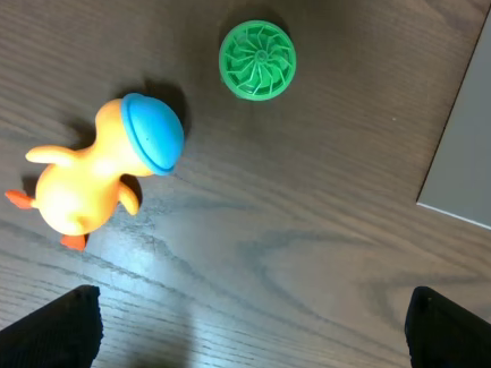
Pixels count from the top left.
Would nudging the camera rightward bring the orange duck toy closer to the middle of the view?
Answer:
no
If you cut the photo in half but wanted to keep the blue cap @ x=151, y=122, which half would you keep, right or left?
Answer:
left
